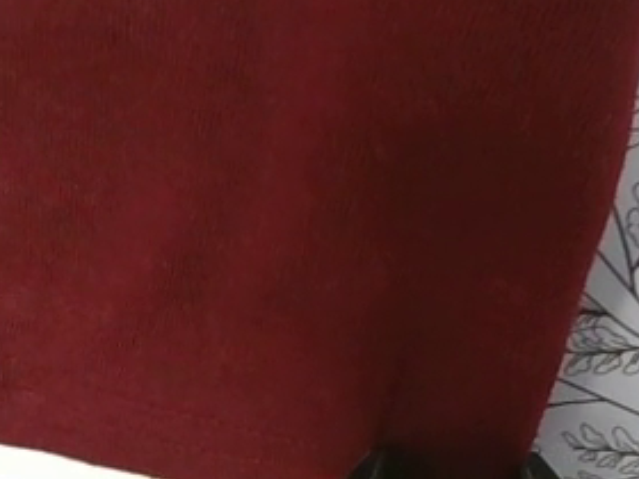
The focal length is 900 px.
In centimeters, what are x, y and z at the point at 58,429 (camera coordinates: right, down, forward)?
(-4.5, 3.3, 16.2)

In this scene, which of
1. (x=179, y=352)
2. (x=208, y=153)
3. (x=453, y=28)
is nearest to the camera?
(x=453, y=28)

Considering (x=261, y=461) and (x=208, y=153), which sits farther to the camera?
(x=261, y=461)

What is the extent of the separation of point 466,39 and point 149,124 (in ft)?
0.147

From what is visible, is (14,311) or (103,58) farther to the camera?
(14,311)

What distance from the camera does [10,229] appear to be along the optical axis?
14.0 cm

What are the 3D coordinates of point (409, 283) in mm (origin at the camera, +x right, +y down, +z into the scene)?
(12, 6, 122)

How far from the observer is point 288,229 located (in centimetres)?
12.5

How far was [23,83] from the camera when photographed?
0.125 m

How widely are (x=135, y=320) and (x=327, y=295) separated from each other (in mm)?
33

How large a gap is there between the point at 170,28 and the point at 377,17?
26mm

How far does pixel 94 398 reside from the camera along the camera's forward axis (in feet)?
0.508

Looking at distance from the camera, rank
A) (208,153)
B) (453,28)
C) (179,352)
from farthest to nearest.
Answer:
(179,352)
(208,153)
(453,28)

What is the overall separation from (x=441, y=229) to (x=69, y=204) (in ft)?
0.177

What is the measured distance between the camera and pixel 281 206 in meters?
0.124

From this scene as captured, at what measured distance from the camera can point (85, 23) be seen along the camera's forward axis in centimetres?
11.7

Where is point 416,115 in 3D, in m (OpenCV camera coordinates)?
(0.012, -0.015, 0.109)

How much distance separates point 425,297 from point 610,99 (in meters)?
0.038

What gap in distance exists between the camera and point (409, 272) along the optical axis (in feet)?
0.399

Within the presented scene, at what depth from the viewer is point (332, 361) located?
0.135m

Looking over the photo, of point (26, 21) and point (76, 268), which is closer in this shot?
point (26, 21)

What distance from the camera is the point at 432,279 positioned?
0.121 metres

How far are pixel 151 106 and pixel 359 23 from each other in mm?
31
